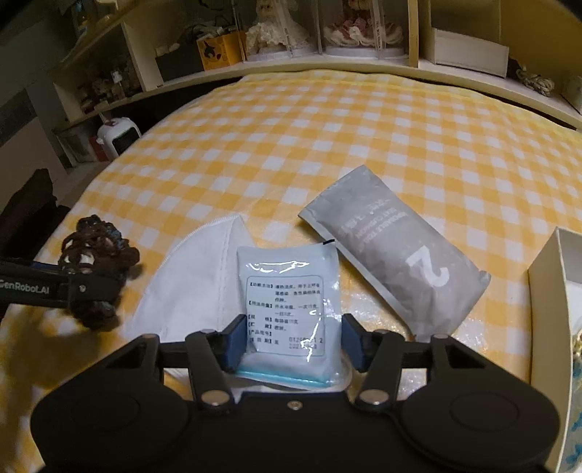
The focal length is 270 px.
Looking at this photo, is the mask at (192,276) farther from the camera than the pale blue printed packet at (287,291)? yes
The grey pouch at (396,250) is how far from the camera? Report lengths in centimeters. 17 centimeters
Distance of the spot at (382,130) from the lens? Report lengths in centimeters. 28 centimeters
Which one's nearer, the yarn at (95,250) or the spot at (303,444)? the spot at (303,444)
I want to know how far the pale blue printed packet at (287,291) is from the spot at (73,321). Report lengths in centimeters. 21 centimeters
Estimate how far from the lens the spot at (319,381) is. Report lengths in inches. 5 inches
